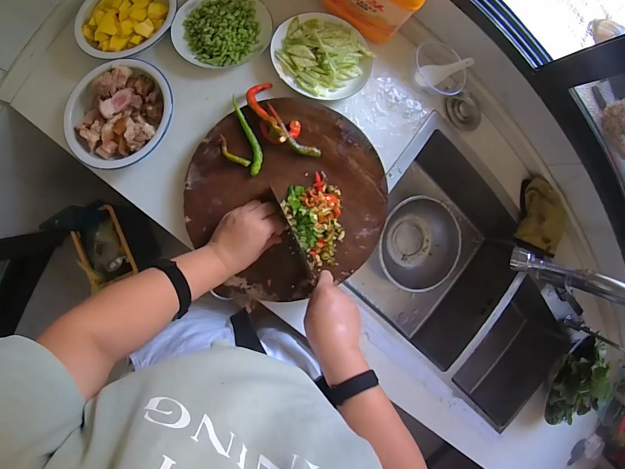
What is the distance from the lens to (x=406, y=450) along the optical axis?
1.146ft

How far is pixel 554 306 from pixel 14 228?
4.717ft

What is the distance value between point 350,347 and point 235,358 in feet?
0.596

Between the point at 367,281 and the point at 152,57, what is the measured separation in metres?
0.692

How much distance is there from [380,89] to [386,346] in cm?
48.9

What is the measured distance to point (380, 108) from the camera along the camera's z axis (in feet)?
2.001

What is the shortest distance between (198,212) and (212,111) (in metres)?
0.181

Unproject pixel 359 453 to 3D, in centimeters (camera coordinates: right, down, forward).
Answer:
(5.1, 19.1, 26.3)

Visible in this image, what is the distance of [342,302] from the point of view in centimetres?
47.3

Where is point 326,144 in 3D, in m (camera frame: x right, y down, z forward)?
(0.026, -0.149, 0.560)

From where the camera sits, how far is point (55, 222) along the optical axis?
732 millimetres

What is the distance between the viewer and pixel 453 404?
27.93 inches

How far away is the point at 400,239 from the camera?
0.852 metres

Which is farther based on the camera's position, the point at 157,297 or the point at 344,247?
the point at 344,247

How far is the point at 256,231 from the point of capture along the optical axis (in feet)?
1.539

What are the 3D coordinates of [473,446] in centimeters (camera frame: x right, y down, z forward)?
(46.3, 53.2, 72.5)

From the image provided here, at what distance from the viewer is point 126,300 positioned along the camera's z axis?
33.8cm

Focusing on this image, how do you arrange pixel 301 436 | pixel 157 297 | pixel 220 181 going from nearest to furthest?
pixel 301 436 → pixel 157 297 → pixel 220 181

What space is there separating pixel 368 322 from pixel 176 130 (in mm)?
500

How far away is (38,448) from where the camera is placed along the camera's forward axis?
0.128 metres

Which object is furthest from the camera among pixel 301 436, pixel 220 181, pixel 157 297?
pixel 220 181
